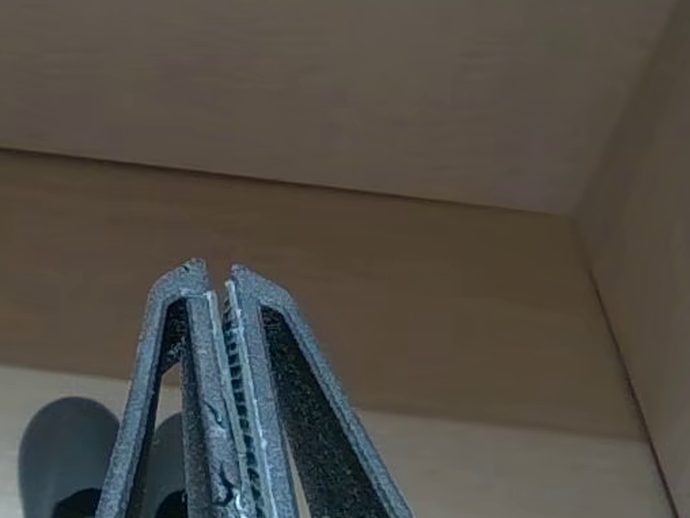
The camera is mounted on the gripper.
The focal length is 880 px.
Prompt: Looking at this photo, is the spot at pixel (x=656, y=95) farther from the camera than the slippers at (x=65, y=472)? True or false?
Response: True

Prompt: Depth to the spot at pixel (x=682, y=464), please.
Response: Close to 93.3 cm.

Prompt: Quick one: depth of the spot at pixel (x=303, y=87)?
Response: Depth: 113.4 cm.

Prompt: How far does the spot at pixel (x=526, y=412) lie from the point of view of this shot?
Response: It's 99.8 cm away.

Prompt: Please verify whether the lens is less than 40 cm from the spot at pixel (x=404, y=394). True or false?
Response: False

Prompt: Please determine how far apart the spot at pixel (x=618, y=476) and the slippers at (x=65, y=472) are.
Response: Estimated: 56.1 cm.

Prompt: What is the direct line distance between the spot at pixel (x=682, y=464) and the spot at pixel (x=303, y=87)?
Response: The distance is about 59.8 cm.

Prompt: The spot at pixel (x=404, y=394) is how far from the spot at pixel (x=4, y=297)?
Response: Roughly 46.3 cm.

